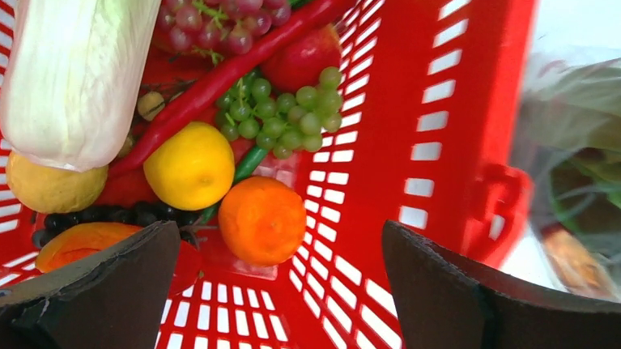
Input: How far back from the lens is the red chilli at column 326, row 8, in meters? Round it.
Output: Relative to the camera, the red chilli at column 326, row 8 sits at a depth of 0.27 meters.
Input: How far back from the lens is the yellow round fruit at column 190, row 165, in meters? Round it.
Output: Relative to the camera, the yellow round fruit at column 190, row 165 sits at a depth of 0.28 meters.
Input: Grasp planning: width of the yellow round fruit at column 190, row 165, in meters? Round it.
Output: From the image, the width of the yellow round fruit at column 190, row 165 is estimated at 0.07 meters.
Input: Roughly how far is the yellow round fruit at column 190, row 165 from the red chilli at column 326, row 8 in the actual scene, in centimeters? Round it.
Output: The distance from the yellow round fruit at column 190, row 165 to the red chilli at column 326, row 8 is 16 centimeters.
